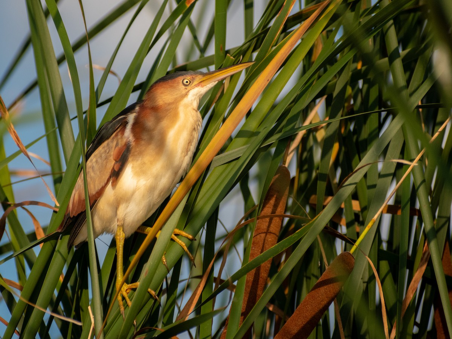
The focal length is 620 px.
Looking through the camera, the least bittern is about 48.9 cm away.
